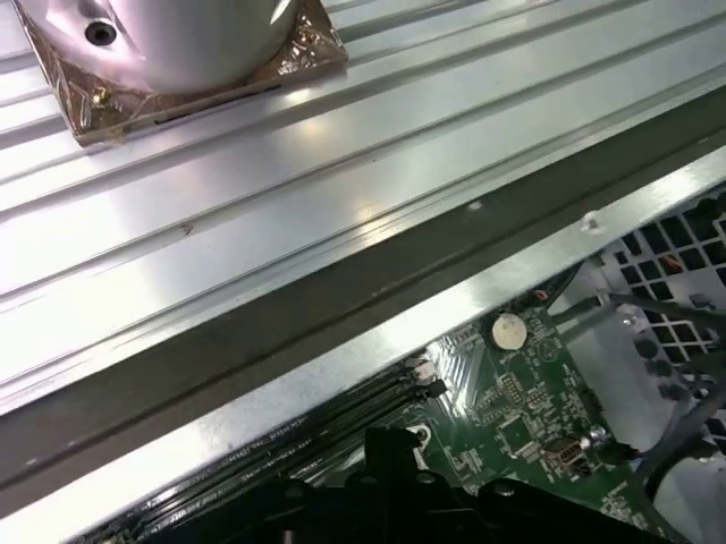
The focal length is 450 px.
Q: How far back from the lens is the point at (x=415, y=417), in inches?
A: 8.7 inches.
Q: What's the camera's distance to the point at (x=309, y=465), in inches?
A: Close to 8.1 inches.
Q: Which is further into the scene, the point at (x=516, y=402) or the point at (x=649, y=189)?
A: The more distant is the point at (x=516, y=402).
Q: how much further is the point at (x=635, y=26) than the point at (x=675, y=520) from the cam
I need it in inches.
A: Depth difference is 3.0 inches.
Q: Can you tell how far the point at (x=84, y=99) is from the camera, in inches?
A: The depth is 9.1 inches.
